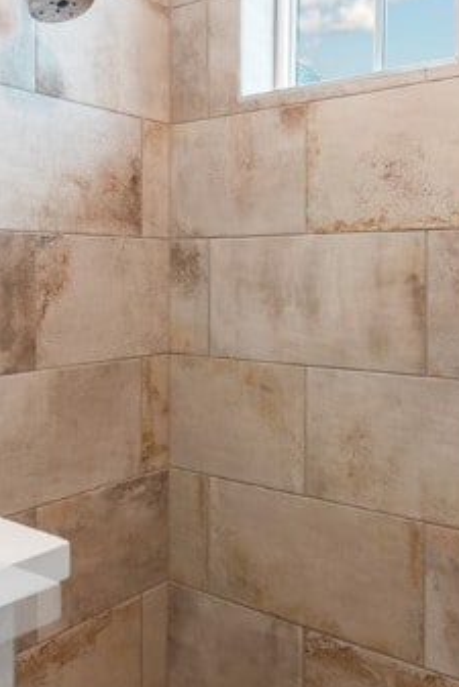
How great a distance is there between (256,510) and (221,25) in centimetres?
114

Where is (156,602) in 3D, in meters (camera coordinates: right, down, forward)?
(-0.18, 0.65, 2.01)

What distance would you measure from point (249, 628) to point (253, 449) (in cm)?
42

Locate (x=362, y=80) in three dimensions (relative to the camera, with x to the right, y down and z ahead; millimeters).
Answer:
(275, -540, 1595)

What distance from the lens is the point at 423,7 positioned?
5.58ft

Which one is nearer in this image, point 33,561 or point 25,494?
point 33,561

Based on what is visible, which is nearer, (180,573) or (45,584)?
(45,584)

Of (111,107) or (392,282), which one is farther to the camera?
(111,107)

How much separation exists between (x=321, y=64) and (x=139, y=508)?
1.16m

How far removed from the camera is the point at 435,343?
151 cm

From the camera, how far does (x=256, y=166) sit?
180 centimetres

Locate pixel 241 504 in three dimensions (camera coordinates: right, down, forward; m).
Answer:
(0.03, 0.38, 1.87)

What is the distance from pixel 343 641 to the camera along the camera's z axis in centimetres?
168

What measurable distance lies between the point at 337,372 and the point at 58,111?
2.70ft

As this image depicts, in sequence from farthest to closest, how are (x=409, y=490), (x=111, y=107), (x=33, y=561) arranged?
(x=111, y=107) > (x=409, y=490) > (x=33, y=561)

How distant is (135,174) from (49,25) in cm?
36

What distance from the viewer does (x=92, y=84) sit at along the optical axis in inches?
71.6

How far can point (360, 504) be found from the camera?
1644mm

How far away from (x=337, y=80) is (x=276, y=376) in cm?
65

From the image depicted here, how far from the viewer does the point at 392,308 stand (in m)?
1.57

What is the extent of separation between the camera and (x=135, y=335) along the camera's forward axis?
1.94 metres

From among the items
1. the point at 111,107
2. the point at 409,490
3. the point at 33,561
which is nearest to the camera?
the point at 33,561

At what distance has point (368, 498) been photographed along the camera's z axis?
5.35 feet
